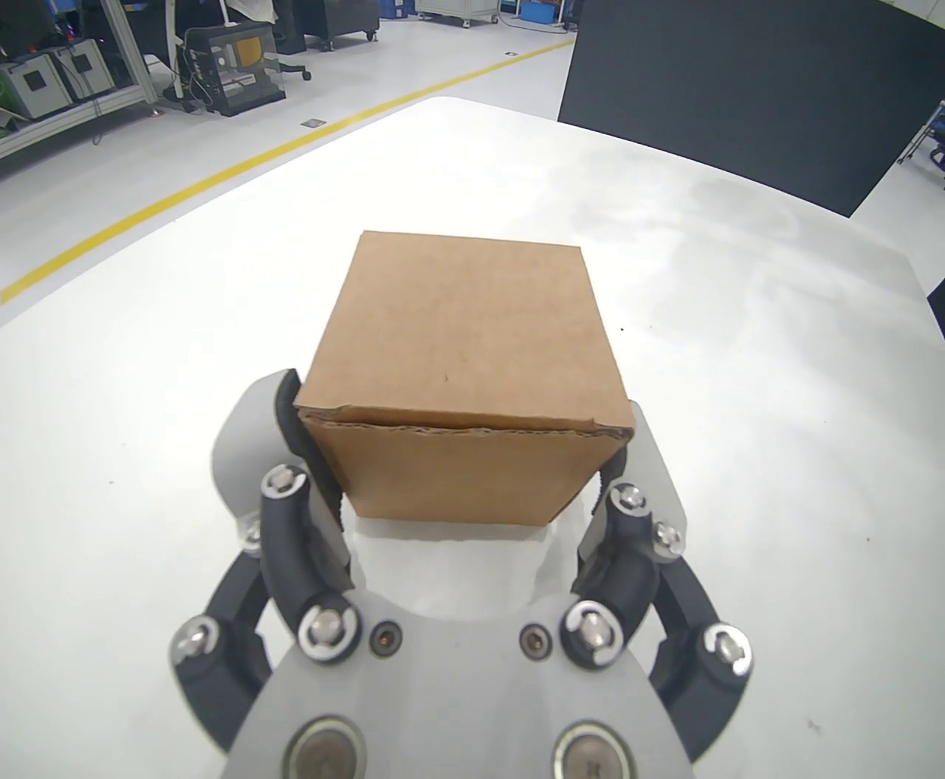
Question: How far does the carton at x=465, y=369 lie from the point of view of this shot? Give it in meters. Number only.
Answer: 0.095

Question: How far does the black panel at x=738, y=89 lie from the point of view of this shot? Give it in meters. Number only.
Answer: 0.678

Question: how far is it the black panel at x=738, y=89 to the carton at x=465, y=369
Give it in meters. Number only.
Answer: 1.048

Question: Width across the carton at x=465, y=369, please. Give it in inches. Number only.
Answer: 3.3

